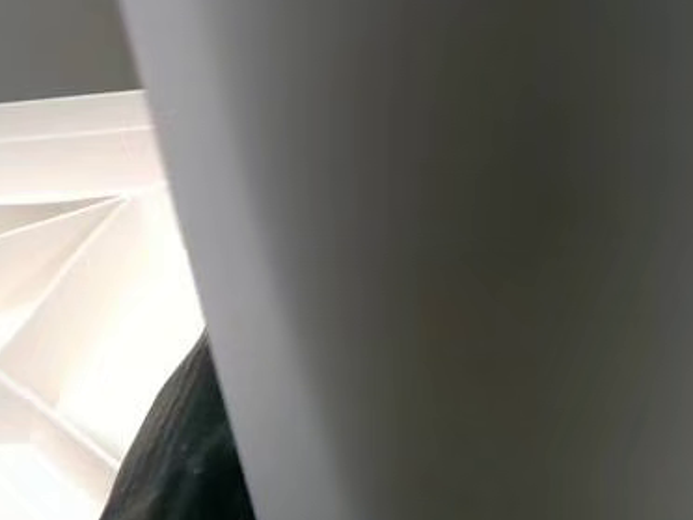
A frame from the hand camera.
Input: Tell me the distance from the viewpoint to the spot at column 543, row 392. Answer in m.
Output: 0.053 metres.
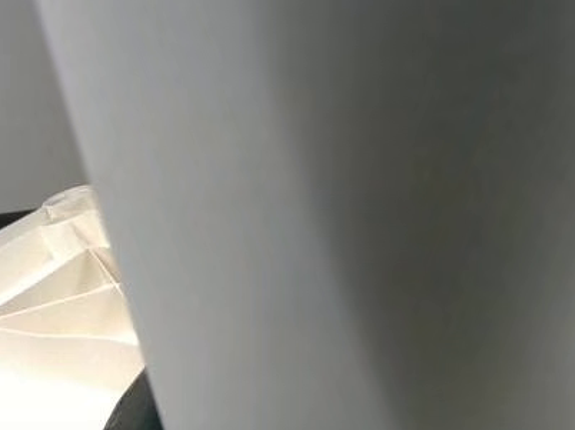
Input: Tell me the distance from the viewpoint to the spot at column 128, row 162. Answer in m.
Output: 0.050 metres.
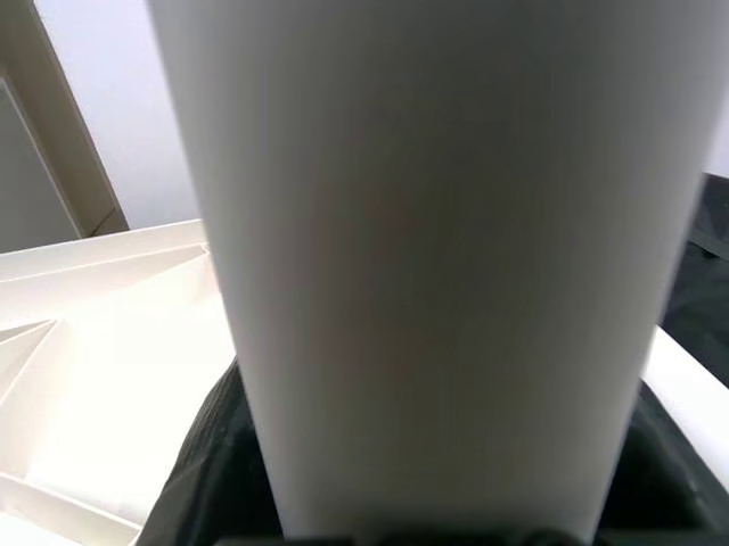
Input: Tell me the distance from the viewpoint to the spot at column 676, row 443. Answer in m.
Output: 0.061 metres.
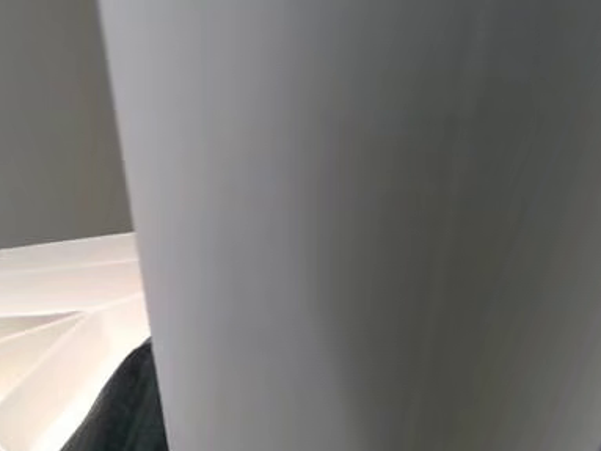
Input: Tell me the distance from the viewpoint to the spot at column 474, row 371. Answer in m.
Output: 0.055 metres.
